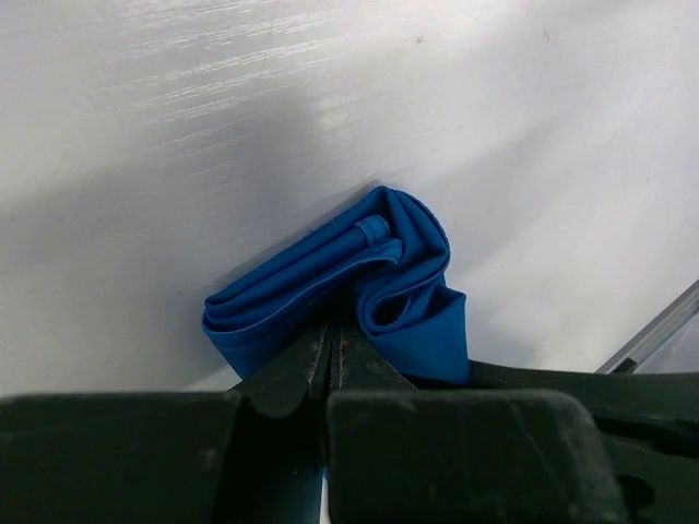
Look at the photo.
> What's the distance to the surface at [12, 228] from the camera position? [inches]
Approximately 3.3 in.
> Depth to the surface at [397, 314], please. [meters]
Approximately 0.127 m.
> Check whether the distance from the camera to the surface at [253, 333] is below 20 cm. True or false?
True.
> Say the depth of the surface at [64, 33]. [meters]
Approximately 0.076 m.
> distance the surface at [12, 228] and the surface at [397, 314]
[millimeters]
Approximately 94 mm.
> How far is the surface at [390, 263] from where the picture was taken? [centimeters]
Approximately 13.0 cm.
